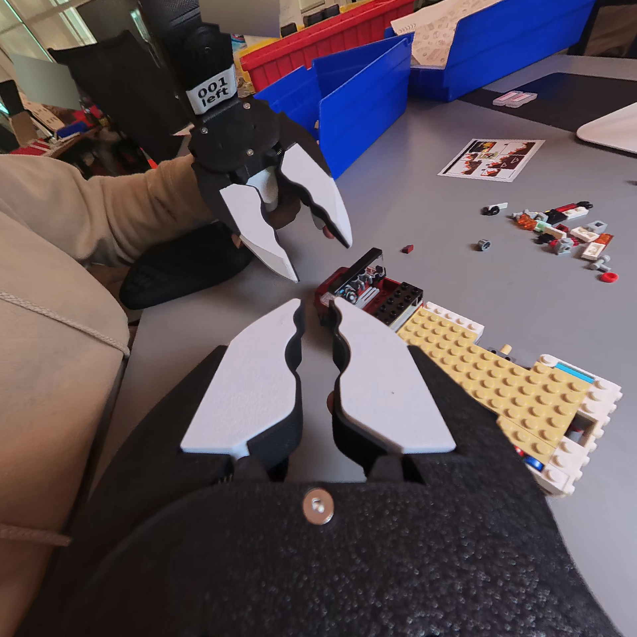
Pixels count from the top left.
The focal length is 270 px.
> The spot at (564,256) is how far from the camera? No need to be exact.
0.21 meters
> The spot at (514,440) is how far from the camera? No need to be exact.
0.13 meters
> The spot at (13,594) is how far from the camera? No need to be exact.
0.16 meters
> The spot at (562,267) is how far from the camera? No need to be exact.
0.21 meters
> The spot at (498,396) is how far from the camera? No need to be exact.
0.15 meters
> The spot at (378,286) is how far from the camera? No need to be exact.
0.20 meters
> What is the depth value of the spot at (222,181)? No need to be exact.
0.21 meters
